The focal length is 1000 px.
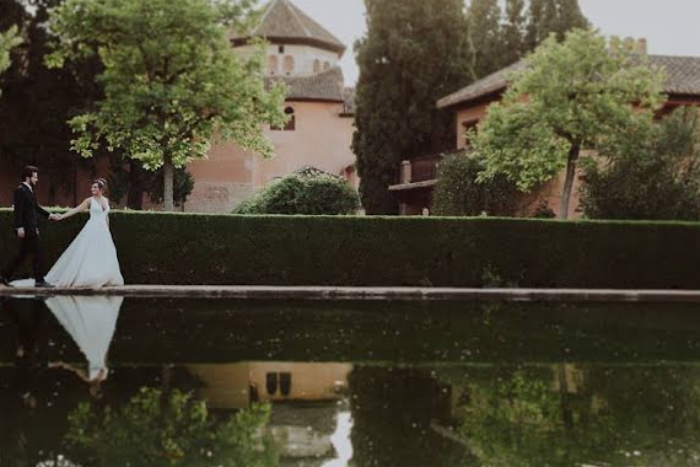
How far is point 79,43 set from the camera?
31.1 m

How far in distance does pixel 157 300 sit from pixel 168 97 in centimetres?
1259

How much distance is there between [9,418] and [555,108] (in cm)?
2597

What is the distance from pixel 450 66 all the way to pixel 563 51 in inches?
538

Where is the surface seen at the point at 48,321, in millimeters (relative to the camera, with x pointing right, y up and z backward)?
(-4091, -1191, -13415)

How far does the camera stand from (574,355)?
438 inches

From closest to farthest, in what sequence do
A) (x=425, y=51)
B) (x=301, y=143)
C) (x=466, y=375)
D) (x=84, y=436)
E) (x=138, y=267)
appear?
(x=84, y=436)
(x=466, y=375)
(x=138, y=267)
(x=425, y=51)
(x=301, y=143)

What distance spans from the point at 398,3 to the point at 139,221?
25.7 metres

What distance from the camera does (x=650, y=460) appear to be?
20.3ft

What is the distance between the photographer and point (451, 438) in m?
6.67

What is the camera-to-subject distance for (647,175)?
27.3 m

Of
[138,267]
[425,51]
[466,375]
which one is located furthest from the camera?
[425,51]

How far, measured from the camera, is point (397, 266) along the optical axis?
2199 centimetres

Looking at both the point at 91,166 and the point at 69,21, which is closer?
the point at 69,21

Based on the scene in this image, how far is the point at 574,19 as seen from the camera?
6142cm

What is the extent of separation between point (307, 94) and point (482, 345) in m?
42.9

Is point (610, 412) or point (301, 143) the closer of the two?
point (610, 412)

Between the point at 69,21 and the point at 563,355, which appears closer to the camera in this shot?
the point at 563,355

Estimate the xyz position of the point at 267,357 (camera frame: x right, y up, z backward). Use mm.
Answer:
(-875, -1303, -10459)

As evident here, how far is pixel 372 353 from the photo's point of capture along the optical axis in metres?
11.0

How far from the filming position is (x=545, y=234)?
2260 centimetres

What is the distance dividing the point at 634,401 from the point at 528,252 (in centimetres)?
1442

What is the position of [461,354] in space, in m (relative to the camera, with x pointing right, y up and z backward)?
(1.23, -1.34, -10.98)
